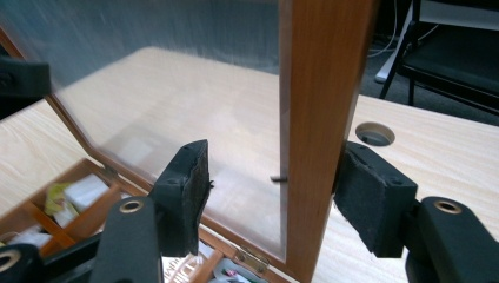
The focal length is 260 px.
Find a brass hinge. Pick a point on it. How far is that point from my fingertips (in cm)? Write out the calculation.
Where the fingertips would meet: at (269, 161), depth ≈ 11.2 cm
Brass hinge: at (250, 258), depth ≈ 18.5 cm
Forward = object depth - fingertip depth = 18.5 - 11.2 = 7.3 cm
Right of the fingertips ≈ -0.8 cm
Down from the fingertips ≈ 7.6 cm
Straight-line distance = √(forward² + right² + down²) = √(7.3² + (-0.8)² + 7.6²) = 10.6 cm
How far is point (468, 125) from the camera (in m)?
0.337
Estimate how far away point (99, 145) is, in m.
0.248
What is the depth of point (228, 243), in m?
0.194
